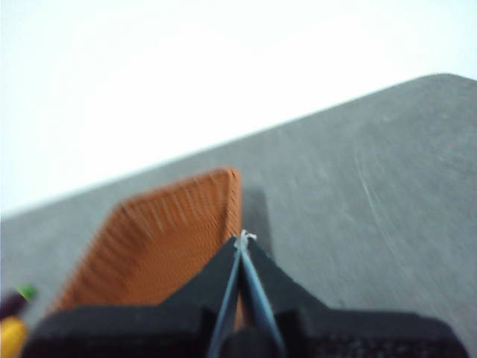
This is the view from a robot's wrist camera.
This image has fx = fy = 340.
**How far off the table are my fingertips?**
about 16.8 centimetres

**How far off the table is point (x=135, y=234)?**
about 3.0 centimetres

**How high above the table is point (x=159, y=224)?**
about 2.8 centimetres

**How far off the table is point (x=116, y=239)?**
about 4.3 centimetres

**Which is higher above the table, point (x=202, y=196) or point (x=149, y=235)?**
point (x=202, y=196)

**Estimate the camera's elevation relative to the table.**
about 24.7 centimetres

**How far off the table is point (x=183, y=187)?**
about 6.6 centimetres

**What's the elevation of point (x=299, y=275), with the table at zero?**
about 0.0 centimetres

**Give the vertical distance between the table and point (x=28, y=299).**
about 0.0 centimetres

